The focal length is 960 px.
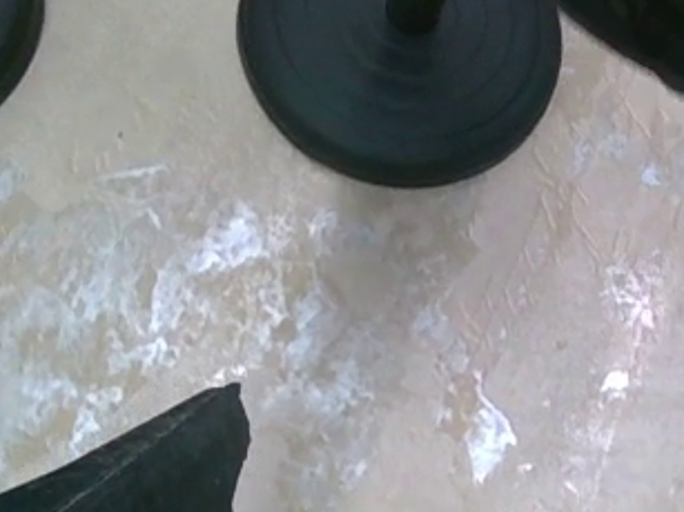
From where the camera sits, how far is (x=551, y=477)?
30.6cm

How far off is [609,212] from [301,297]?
11.0 cm

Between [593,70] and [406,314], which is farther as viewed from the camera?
[593,70]

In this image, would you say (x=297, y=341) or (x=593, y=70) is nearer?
(x=297, y=341)

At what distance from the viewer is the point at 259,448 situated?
0.995ft

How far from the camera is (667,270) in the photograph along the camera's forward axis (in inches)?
12.79

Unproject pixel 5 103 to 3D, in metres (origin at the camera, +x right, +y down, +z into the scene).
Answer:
(-0.101, -0.047, 0.324)

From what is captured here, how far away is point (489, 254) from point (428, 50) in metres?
0.07

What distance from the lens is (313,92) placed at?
1.043ft

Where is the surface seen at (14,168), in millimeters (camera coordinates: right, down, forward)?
(-96, -27, 319)

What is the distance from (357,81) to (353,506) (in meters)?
0.14

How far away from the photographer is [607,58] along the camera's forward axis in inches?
13.49

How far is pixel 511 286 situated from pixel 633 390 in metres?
0.06

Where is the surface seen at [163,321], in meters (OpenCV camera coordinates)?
(-0.052, 0.020, 0.311)

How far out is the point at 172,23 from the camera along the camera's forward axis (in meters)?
0.33

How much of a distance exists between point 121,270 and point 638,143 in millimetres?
179

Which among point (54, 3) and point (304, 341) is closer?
point (304, 341)

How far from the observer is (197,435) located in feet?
0.43

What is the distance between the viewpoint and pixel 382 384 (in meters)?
0.31

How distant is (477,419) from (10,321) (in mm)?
143

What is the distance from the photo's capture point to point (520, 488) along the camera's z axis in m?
0.30
